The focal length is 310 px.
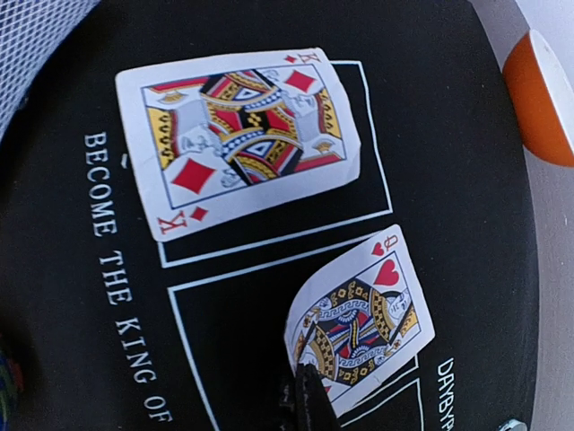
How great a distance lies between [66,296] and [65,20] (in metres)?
0.090

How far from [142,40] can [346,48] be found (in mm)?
89

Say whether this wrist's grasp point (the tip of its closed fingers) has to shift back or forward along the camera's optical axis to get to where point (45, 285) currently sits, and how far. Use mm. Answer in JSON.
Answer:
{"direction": "back", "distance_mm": 19}

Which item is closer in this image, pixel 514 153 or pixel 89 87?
pixel 89 87

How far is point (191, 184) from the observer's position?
0.301ft

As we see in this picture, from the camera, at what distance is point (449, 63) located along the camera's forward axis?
155mm

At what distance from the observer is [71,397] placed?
0.228 feet

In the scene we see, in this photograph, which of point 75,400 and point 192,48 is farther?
point 192,48

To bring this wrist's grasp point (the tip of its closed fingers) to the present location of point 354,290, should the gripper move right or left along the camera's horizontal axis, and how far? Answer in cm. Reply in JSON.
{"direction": "right", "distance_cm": 2.3}

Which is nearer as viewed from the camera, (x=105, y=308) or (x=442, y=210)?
(x=105, y=308)

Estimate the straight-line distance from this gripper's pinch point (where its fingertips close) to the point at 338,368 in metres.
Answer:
0.024

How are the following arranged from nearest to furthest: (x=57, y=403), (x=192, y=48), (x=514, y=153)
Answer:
(x=57, y=403), (x=192, y=48), (x=514, y=153)

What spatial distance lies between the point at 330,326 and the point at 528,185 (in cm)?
18.3

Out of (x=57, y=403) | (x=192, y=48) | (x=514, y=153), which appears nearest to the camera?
(x=57, y=403)

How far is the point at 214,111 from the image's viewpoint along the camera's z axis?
0.096 meters

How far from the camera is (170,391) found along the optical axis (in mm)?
84

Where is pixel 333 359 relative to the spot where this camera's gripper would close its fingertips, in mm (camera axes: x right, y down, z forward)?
(15, 1, 16)

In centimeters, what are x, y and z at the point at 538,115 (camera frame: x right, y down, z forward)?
(16.9, -6.7, 15.3)

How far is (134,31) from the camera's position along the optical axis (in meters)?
0.091

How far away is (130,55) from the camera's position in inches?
3.55

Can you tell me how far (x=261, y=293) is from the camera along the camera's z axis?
0.101 m

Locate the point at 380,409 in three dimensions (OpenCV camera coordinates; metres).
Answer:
(0.040, 0.088, 0.115)

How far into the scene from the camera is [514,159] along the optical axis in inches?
6.69

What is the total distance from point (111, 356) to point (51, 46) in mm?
100

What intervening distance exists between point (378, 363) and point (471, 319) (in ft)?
0.226

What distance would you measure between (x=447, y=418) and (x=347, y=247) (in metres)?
0.126

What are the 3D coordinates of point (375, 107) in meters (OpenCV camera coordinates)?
(0.038, -0.048, 0.129)
